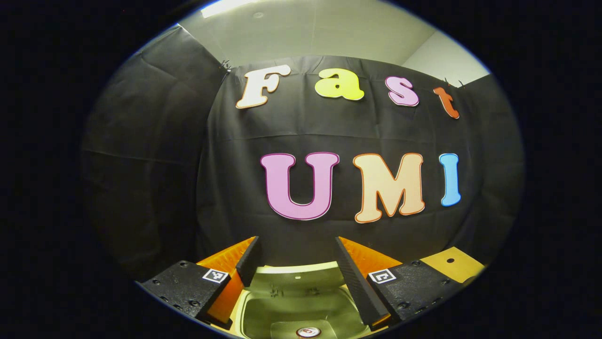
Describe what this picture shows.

A fisheye view past two gripper fingers towards a black backdrop with colourful cut-out letters on it, with a yellowish-green container-like object at the bottom.

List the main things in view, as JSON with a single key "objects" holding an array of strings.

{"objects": ["black backdrop", "colourful cut-out letters", "gripper fingers", "square black-and-white markers", "yellowish-green container-like object"]}

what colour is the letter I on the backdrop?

The letter I is blue.

Checking: how far is pixel (178,168) from my camera right now (centimeters)?

46.1cm

How far into the scene is pixel (301,244), counting from the camera (centimeters)?

56.6cm

Answer this for the image: pixel (196,165) closer to the camera than the point @ (296,273)? Answer yes or no.

no

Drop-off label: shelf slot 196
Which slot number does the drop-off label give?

Slot 196

